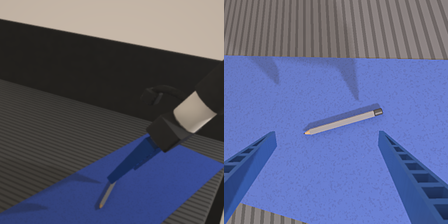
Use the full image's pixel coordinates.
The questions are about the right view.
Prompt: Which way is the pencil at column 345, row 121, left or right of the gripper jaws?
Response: From what I can see, right.

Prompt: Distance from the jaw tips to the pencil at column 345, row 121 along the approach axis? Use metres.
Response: Around 0.058m forward.

